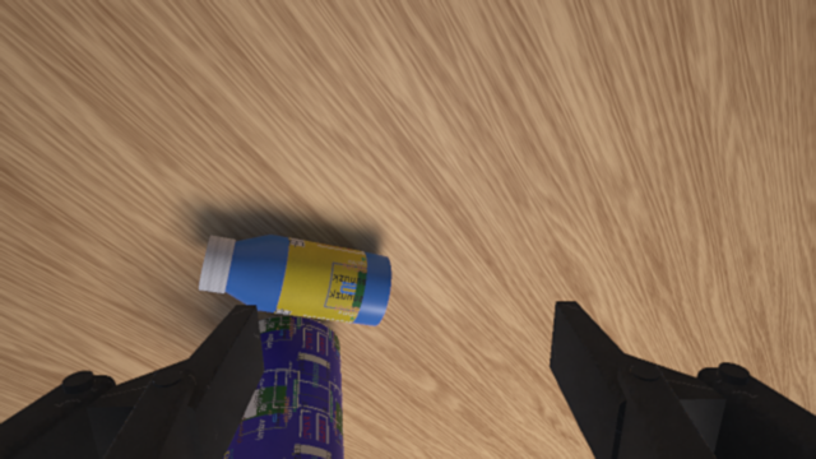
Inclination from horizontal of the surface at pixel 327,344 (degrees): 90 degrees
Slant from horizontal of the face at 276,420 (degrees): 90 degrees
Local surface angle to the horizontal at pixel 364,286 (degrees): 47 degrees
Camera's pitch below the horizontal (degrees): 50 degrees
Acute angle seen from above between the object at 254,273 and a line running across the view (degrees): 21 degrees
